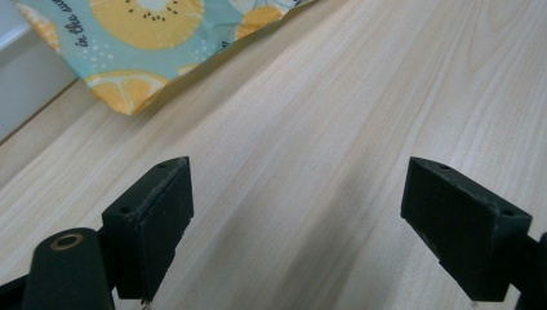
Estimate the distance from the camera to the surface at (x=328, y=45). No need to be exact.
=> 7 inches
The surface at (x=227, y=138) — depth? No need to be exact.
=> 6 inches
The surface at (x=404, y=277) — depth? No need to be exact.
=> 5 inches
i need the depth for the surface at (x=350, y=150)
No need to be exact.
=> 6 inches
